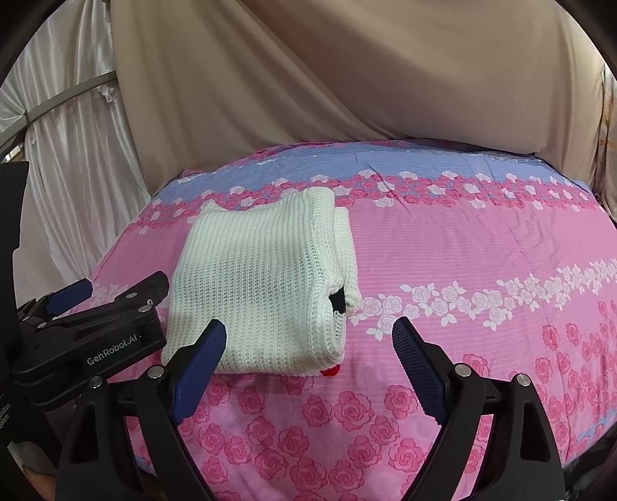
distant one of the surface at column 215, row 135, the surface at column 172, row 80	surface at column 215, row 135
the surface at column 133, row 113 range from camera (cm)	42.8
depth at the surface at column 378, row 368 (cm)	22.3
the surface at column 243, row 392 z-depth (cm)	22.1
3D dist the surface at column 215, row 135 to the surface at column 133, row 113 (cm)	28.0
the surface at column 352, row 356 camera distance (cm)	23.7
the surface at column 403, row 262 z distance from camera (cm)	31.2
